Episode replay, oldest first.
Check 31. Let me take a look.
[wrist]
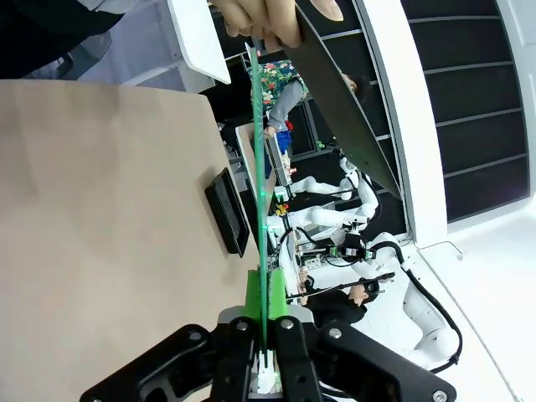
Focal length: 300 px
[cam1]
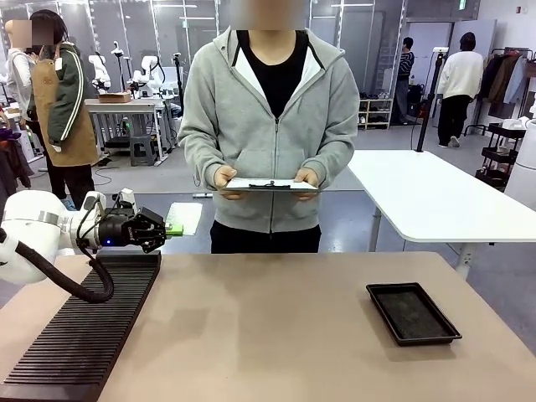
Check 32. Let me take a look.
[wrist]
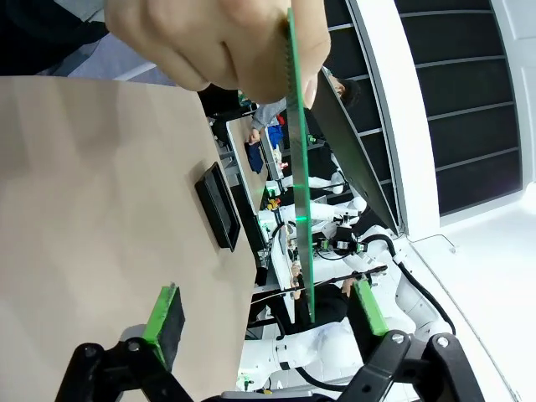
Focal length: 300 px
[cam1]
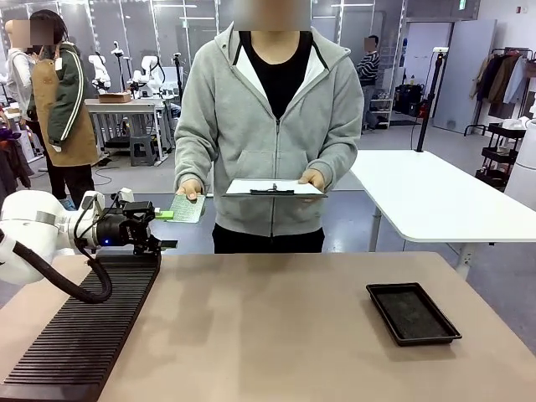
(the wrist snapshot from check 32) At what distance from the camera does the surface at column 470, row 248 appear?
12.8 ft
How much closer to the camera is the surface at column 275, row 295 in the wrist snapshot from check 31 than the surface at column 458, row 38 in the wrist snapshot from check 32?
12.3 ft
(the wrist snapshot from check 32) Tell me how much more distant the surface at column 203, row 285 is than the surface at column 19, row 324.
1.2 ft
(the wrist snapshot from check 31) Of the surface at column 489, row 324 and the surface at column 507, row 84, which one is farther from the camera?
the surface at column 507, row 84
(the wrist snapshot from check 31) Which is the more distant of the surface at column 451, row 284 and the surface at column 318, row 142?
the surface at column 318, row 142
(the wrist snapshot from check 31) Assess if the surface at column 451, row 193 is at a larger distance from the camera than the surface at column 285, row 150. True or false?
true
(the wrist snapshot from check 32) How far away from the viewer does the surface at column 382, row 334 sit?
0.3 ft
